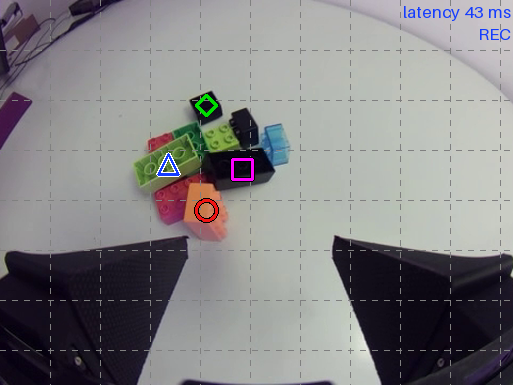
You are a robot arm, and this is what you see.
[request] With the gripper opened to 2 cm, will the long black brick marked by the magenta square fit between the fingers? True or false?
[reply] false
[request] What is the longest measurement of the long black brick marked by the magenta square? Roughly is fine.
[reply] Physically, the long black brick marked by the magenta square is about 6 cm in length.
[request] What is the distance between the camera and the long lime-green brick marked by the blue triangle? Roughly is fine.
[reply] The long lime-green brick marked by the blue triangle has a depth from the camera of 22 cm.
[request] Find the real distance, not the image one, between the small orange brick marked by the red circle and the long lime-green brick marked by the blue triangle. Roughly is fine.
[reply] As the crow flies, the small orange brick marked by the red circle to the long lime-green brick marked by the blue triangle is 8 cm.
